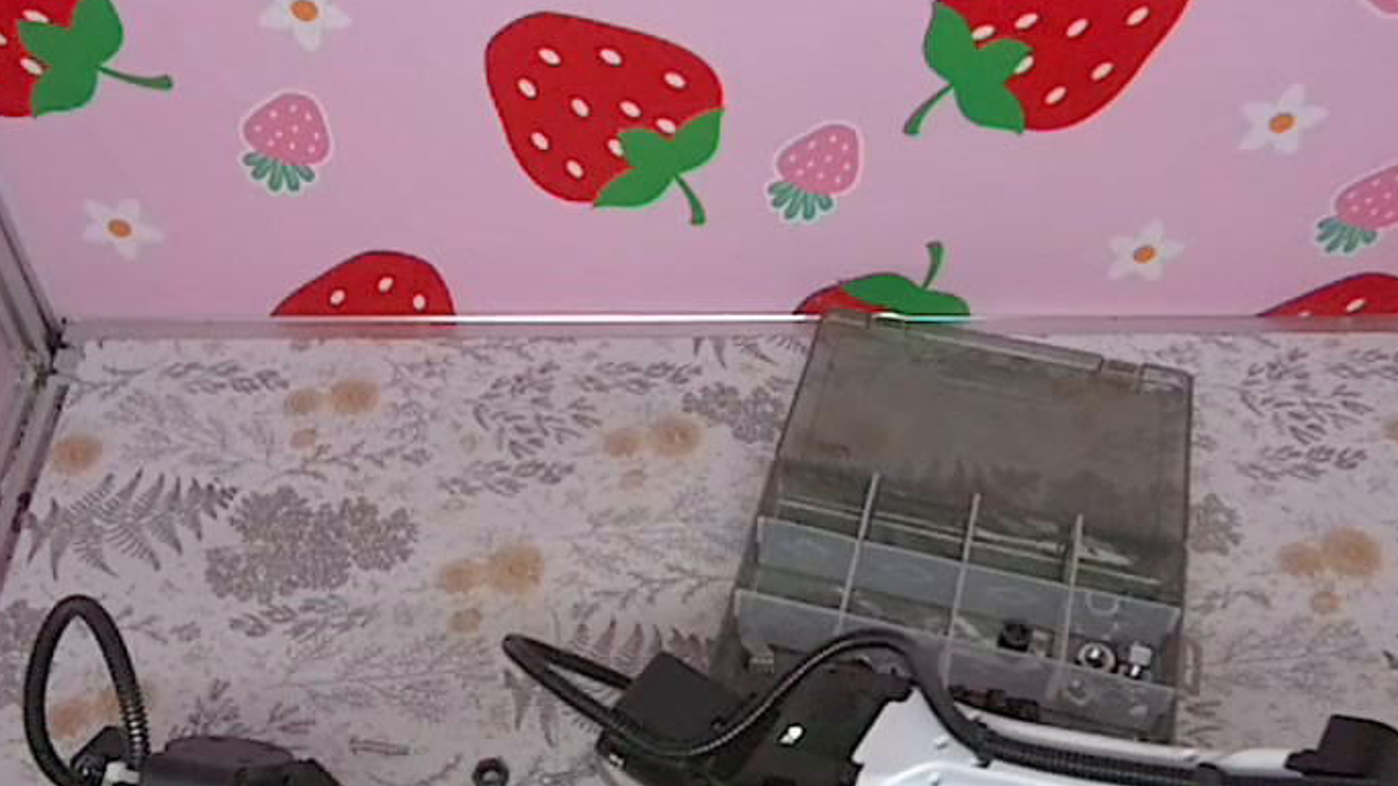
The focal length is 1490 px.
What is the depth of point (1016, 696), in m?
0.992
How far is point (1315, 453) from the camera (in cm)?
115.6
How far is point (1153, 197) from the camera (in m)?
1.186
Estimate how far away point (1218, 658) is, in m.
1.035
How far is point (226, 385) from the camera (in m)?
1.197
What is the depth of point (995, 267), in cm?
123.0
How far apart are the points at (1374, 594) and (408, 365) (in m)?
0.752
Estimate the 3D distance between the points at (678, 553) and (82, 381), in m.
0.508
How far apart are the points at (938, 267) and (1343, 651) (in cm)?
42.9
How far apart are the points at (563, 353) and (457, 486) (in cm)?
16.1
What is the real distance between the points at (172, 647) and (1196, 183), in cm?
84.7
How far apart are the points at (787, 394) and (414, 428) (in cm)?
29.4
